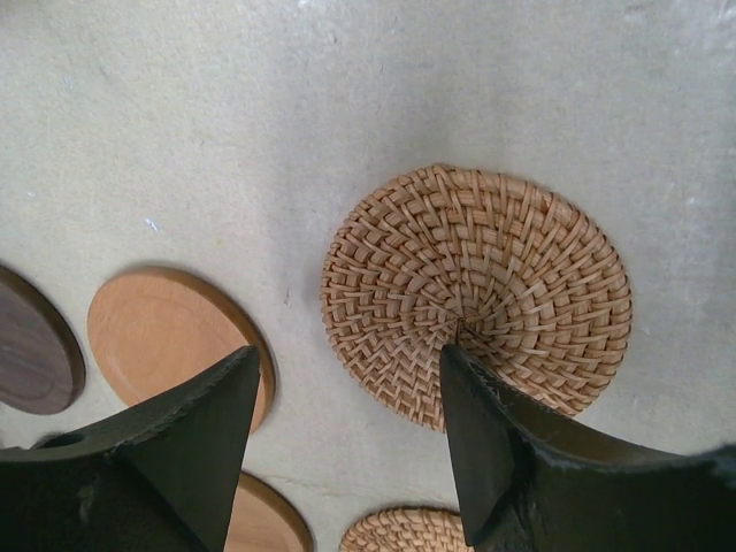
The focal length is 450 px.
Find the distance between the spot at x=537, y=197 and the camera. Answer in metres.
0.124 metres
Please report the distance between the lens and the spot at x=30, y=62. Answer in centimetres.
15.5 centimetres
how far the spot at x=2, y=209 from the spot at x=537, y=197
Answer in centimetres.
21.7 centimetres
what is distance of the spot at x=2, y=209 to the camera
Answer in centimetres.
19.1 centimetres
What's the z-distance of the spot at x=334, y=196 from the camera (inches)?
5.7 inches
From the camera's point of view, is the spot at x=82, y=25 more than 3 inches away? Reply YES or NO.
YES
